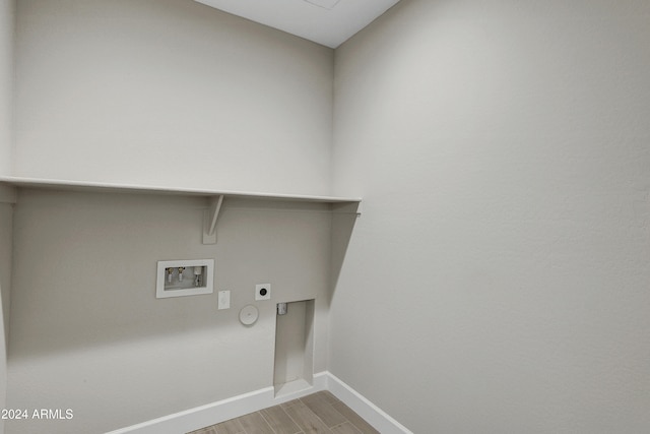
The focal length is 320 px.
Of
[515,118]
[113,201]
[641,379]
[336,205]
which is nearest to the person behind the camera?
[641,379]

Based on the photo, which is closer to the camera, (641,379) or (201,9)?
(641,379)

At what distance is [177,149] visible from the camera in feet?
5.93

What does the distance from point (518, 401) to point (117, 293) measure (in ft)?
6.19

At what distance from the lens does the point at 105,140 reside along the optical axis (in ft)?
5.36

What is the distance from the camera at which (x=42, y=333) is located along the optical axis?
150cm

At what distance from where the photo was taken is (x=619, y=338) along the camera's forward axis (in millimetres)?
990

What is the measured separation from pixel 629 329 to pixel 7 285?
2.34 m

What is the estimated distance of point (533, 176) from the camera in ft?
3.96

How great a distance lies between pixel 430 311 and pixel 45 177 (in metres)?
1.95

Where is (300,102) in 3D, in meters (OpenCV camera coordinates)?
(-0.17, -0.79, 2.23)

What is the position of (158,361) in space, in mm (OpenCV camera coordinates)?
(-905, 786, 1759)

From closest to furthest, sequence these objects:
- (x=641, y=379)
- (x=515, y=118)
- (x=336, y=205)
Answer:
(x=641, y=379)
(x=515, y=118)
(x=336, y=205)

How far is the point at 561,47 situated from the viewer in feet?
3.74

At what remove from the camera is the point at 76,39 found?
1.58m

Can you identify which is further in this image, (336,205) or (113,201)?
(336,205)

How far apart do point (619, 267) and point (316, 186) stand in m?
1.66

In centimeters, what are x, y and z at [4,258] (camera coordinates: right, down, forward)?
(-137, 18, 138)

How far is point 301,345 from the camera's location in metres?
2.37

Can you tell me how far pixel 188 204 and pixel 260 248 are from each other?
0.51 metres

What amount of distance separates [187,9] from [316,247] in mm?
1641

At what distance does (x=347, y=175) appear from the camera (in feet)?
7.20

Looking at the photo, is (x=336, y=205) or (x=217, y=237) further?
(x=336, y=205)
